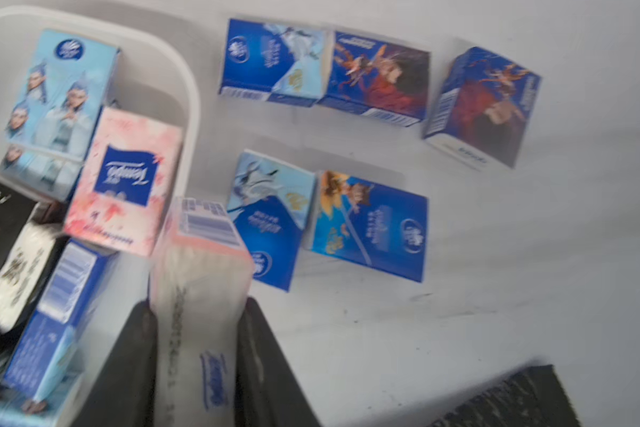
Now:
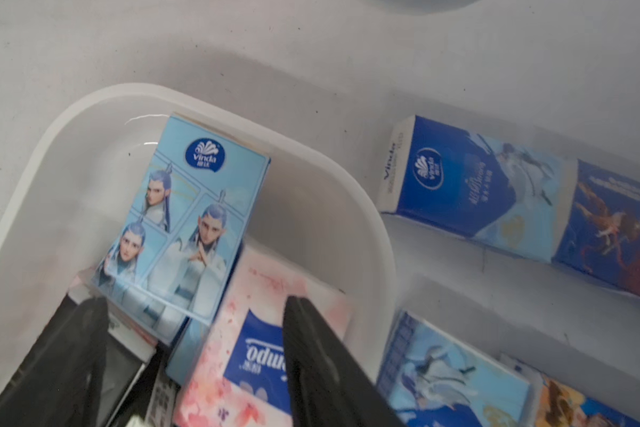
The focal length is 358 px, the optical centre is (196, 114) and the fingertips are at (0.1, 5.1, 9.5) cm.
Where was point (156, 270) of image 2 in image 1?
[38, 130]
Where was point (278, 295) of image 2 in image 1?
[127, 131]
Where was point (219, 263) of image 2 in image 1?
[85, 119]
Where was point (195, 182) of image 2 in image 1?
[63, 68]
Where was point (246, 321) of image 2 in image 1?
[107, 152]
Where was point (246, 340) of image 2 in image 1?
[107, 164]
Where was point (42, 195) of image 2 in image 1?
out of view
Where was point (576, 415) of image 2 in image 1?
[343, 187]
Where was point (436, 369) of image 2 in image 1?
[253, 177]
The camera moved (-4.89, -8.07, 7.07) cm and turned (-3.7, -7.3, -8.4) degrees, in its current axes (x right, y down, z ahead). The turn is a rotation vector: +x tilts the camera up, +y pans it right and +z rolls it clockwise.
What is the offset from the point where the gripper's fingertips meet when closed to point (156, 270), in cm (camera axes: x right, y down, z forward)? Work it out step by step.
Match in image 1: (38, 130)
Lens distortion: small
Corrected for the turn = (38, 130) rotated by (3.7, 7.3, 8.4) degrees = (91, 88)
Parallax in y = 88 - 270 = -182 px
Pixels from centre = 88 - 114 = -26 px
Depth = (focal length × move down - pixels from centre × move ahead) / parallax = (358 × (-8.07) - (-26) × 7.07) / (-182) = (-2889.06 - (-183.82)) / (-182) = -2705.24 / (-182) = 14.9 cm
Right of the camera ≈ -1.7 cm
Down from the camera ≈ 6.1 cm
Offset = (right, down, depth) - fingertips = (-1.7, 6.1, 14.9) - (0.1, 5.1, 9.5) = (-1.8, 1.0, 5.4) cm
Between the fingers? no
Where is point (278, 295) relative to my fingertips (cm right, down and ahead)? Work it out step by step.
Match in image 1: (127, 131)
Lens distortion: small
Corrected for the turn = (127, 131) rotated by (3.7, 7.3, 8.4) degrees = (173, 101)
Parallax in y = 101 - 295 = -194 px
Pixels from centre = 101 - 114 = -13 px
Depth = (focal length × move down - pixels from centre × move ahead) / parallax = (358 × (-8.07) - (-13) × 7.07) / (-194) = (-2889.06 - (-91.91)) / (-194) = -2797.15 / (-194) = 14.4 cm
Right of the camera ≈ 3.3 cm
Down from the camera ≈ 6.8 cm
Offset = (right, down, depth) - fingertips = (3.3, 6.8, 14.4) - (0.1, 5.1, 9.5) = (3.2, 1.7, 4.9) cm
Between the fingers? no
